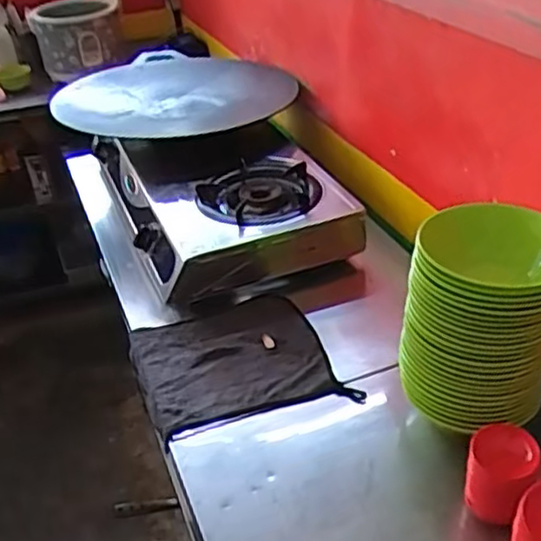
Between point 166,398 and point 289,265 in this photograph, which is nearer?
point 166,398

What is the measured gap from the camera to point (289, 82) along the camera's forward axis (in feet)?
5.441

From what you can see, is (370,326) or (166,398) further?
(370,326)

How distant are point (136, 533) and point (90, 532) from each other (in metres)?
0.172

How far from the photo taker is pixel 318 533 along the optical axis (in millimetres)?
774

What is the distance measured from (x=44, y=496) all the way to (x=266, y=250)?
4.440 feet

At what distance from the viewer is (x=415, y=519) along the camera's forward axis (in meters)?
0.797

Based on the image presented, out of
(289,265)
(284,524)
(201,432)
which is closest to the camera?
(284,524)

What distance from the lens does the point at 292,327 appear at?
1.114 meters

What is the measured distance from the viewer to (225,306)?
1.186 meters

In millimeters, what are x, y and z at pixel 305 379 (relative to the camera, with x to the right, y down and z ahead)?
(50, 159, 1003)

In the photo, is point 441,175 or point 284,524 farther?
point 441,175

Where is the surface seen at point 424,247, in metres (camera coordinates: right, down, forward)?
(0.177, -0.027, 0.795)

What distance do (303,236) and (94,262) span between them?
140.1cm

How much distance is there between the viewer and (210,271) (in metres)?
1.153

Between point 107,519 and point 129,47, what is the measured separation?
155.2 cm

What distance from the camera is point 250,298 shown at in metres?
1.210

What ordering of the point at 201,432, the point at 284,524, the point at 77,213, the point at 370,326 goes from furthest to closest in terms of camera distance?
the point at 77,213 → the point at 370,326 → the point at 201,432 → the point at 284,524

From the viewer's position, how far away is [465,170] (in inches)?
44.35

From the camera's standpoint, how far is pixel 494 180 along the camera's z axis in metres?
1.071

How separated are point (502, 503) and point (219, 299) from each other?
59.9 cm

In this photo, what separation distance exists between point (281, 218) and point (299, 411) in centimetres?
39.2

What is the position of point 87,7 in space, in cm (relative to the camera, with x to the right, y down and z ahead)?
(-64.9, -93.2, 249.3)
